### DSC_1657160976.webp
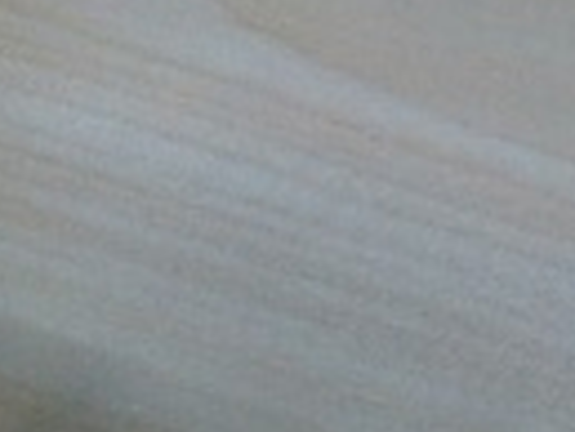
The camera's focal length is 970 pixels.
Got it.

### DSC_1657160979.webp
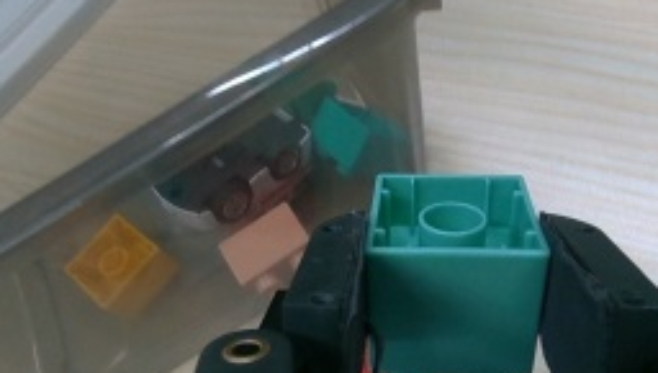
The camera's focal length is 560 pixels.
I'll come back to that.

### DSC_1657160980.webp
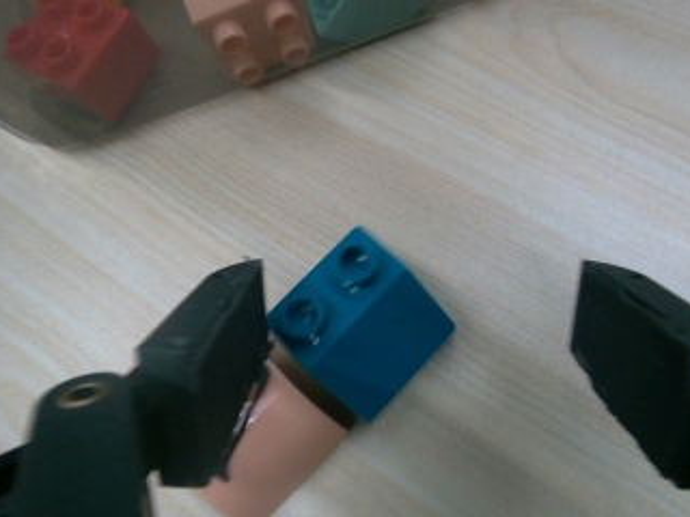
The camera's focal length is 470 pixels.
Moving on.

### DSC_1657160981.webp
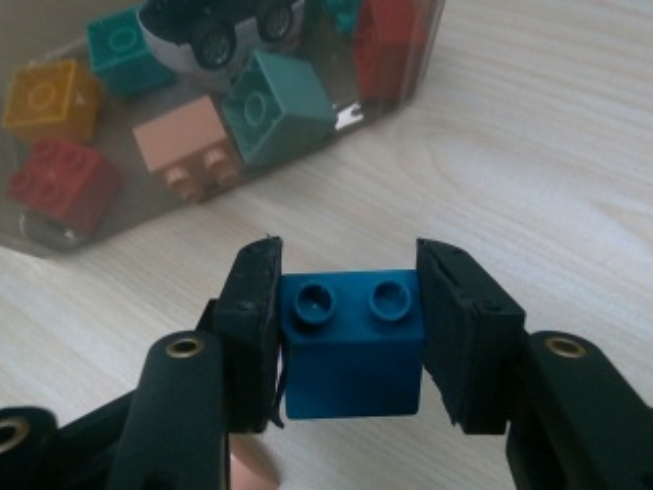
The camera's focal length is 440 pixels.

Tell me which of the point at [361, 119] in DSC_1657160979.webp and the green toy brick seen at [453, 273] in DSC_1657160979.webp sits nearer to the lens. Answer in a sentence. Out of the point at [361, 119] in DSC_1657160979.webp and the green toy brick seen at [453, 273] in DSC_1657160979.webp, closest to the camera is the green toy brick seen at [453, 273] in DSC_1657160979.webp.
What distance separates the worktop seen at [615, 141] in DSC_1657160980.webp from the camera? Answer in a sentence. The worktop seen at [615, 141] in DSC_1657160980.webp is at a depth of 5.4 inches.
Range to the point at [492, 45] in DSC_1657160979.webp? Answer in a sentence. The photo places the point at [492, 45] in DSC_1657160979.webp at a depth of 11.1 inches.
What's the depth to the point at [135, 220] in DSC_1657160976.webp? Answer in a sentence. The distance between the lens and the point at [135, 220] in DSC_1657160976.webp is 4.5 inches.
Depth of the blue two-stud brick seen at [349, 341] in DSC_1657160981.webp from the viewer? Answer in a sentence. The distance from the camera to the blue two-stud brick seen at [349, 341] in DSC_1657160981.webp comes out to 3.5 inches.
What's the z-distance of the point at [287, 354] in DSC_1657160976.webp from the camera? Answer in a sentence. Relative to the camera, the point at [287, 354] in DSC_1657160976.webp sits at a depth of 4.1 inches.
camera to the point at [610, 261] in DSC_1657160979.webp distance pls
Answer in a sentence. The point at [610, 261] in DSC_1657160979.webp is at a depth of 3.0 inches.
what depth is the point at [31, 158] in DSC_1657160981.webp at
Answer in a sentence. The distance between the lens and the point at [31, 158] in DSC_1657160981.webp is 5.1 inches.
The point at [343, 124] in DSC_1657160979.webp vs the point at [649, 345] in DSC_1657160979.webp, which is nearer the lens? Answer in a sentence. Comparing the point at [343, 124] in DSC_1657160979.webp and the point at [649, 345] in DSC_1657160979.webp, the smaller distance from the camera belongs to the point at [649, 345] in DSC_1657160979.webp.
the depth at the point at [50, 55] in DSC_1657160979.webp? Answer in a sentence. The point at [50, 55] in DSC_1657160979.webp lies at roughly 14.6 inches from the camera.
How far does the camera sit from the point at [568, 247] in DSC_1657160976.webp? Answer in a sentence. The camera sees the point at [568, 247] in DSC_1657160976.webp at a depth of 4.3 inches.
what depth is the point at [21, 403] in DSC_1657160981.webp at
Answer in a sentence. The depth of the point at [21, 403] in DSC_1657160981.webp is 6.6 inches.
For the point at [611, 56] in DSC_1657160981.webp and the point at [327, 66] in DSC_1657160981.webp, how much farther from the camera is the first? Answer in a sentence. Depth-wise, the point at [611, 56] in DSC_1657160981.webp exceeds the point at [327, 66] in DSC_1657160981.webp by 1.9 inches.
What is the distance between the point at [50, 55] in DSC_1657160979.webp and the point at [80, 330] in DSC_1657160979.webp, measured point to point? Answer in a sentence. A straight line from the point at [50, 55] in DSC_1657160979.webp to the point at [80, 330] in DSC_1657160979.webp would be 9.5 inches long.
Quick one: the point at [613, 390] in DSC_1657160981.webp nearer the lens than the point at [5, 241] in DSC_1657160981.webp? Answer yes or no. Yes
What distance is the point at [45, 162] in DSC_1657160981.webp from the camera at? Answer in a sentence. The distance from the camera to the point at [45, 162] in DSC_1657160981.webp comes out to 5.3 inches.
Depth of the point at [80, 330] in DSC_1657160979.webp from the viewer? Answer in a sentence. The estimated depth of the point at [80, 330] in DSC_1657160979.webp from the camera is 7.2 inches.
